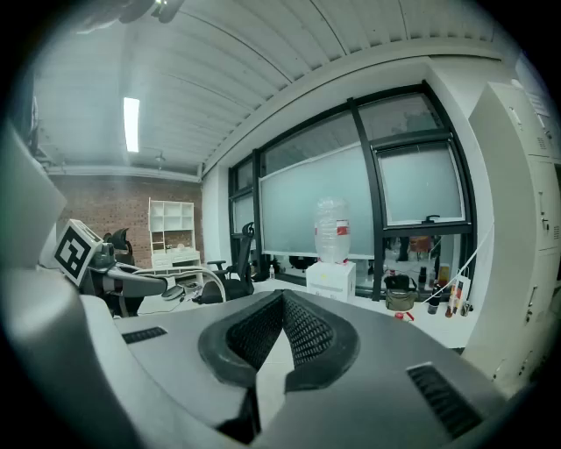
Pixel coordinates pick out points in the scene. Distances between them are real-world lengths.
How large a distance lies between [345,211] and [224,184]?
8.650ft

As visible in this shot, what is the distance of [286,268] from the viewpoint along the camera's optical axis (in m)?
2.009

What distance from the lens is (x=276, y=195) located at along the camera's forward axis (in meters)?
1.960

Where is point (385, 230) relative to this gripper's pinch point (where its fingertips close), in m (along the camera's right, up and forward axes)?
(0.927, 0.009, 0.921)

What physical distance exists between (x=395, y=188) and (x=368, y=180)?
271 millimetres

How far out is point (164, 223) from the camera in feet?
7.722

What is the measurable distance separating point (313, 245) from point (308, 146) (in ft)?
4.316

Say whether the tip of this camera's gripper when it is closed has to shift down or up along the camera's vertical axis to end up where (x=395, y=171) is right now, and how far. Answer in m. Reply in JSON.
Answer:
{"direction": "up", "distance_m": 0.563}

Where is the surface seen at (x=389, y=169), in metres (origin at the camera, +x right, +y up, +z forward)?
(1.016, 0.534, 1.014)

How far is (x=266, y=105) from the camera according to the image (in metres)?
1.461

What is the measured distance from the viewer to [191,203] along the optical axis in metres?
2.834

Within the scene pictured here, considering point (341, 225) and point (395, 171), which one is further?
point (395, 171)

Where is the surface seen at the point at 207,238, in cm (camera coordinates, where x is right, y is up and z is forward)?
(-185.8, -33.3, 295.5)

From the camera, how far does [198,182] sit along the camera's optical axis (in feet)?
9.947

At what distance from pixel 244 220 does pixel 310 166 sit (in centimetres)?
157.9

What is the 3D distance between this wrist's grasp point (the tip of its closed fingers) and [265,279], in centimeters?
200.4

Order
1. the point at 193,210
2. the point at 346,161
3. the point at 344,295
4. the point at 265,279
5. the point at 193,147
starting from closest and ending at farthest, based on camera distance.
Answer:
the point at 344,295 < the point at 346,161 < the point at 265,279 < the point at 193,147 < the point at 193,210

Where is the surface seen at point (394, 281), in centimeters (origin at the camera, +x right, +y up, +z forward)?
(117.6, -60.4, 110.5)

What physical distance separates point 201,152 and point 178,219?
5.292ft

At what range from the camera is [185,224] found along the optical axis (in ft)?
8.945

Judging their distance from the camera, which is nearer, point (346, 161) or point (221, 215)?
point (346, 161)

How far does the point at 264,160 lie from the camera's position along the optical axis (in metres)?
2.174

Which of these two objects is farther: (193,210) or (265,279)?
(193,210)

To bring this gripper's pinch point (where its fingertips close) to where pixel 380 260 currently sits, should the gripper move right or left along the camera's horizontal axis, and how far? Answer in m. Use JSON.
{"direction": "right", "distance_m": 0.898}

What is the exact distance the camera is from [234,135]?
6.507ft

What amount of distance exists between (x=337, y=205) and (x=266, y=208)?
57.29 inches

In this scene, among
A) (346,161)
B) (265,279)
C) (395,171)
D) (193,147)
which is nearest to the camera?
(395,171)
